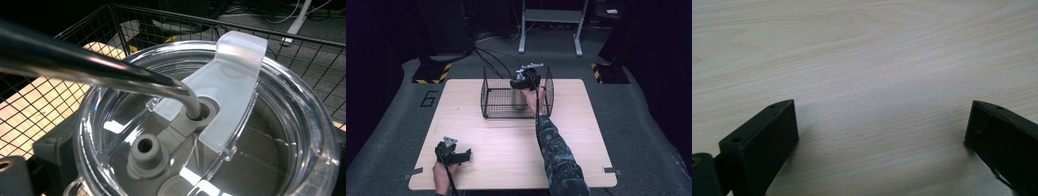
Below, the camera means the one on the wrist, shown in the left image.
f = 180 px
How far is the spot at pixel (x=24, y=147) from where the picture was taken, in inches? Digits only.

11.9

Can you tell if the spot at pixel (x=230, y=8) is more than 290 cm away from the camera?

nope

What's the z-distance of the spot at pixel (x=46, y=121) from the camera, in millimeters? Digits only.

335

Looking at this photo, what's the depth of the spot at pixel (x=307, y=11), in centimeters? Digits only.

148.6

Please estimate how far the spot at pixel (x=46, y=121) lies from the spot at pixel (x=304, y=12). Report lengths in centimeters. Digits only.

180.8

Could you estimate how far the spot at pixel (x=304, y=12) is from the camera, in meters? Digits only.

1.392

